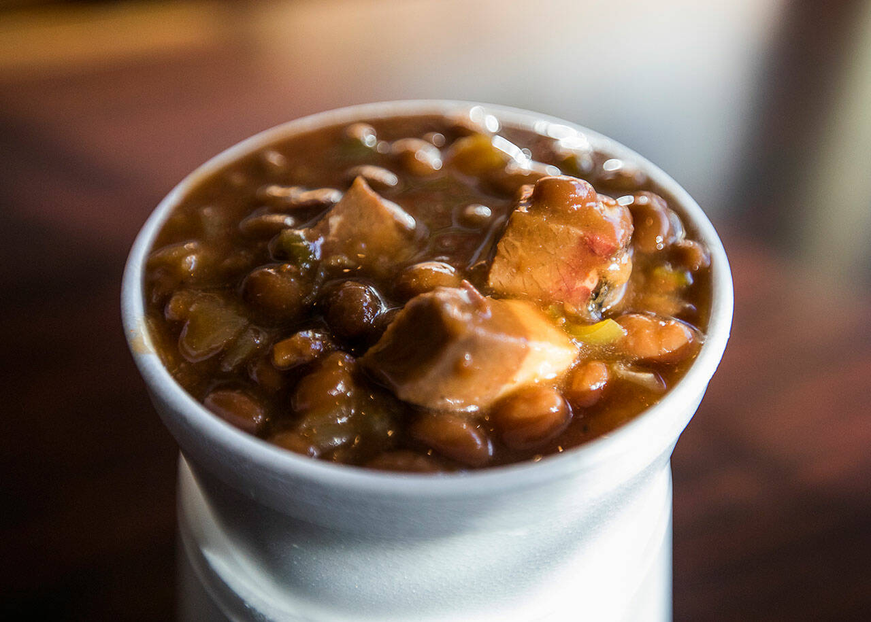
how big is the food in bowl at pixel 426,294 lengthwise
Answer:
8.7 cm
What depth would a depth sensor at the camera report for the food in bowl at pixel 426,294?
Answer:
17.5 cm
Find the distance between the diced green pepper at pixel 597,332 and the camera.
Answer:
18.3 cm
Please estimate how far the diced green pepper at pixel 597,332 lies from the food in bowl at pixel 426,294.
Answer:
2.7 cm
